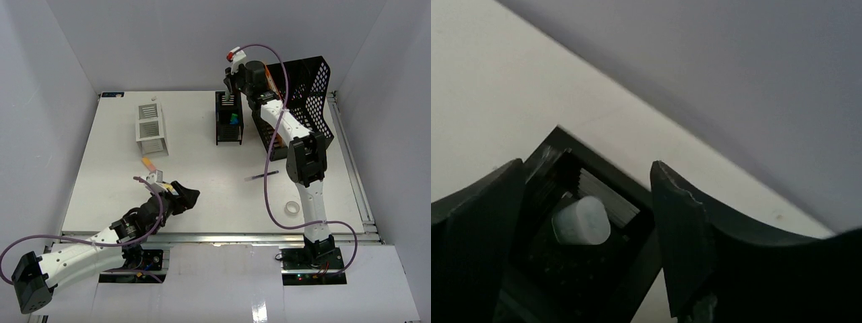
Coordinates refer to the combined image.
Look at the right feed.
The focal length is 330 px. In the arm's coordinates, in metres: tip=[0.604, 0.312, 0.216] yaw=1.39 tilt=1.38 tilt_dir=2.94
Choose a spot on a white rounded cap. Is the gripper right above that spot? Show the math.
White rounded cap: at (579, 220)
Going straight down, the gripper lands at: (578, 211)
Offset right in the picture ≈ 0.001 m
Offset up in the picture ≈ -0.005 m
Picture right, in the arm's axes = (cos(yaw), sin(yaw)) = (cos(1.39), sin(1.39)) = (0.180, 0.984)
Picture up, in the arm's axes = (-sin(yaw), cos(yaw)) = (-0.984, 0.180)
Move = offset right * picture right + offset up * picture up = 0.001 * (0.180, 0.984) + (-0.005) * (-0.984, 0.180) = (0.005, 0.000) m
Target = tip + move = (0.604, 0.312) + (0.005, 0.000) = (0.609, 0.312) m
Length of the move = sqrt(0.005^2 + 0.000^2) = 0.005 m
Lined up (within 0.02 m)? 0.005 < 0.02, so yes
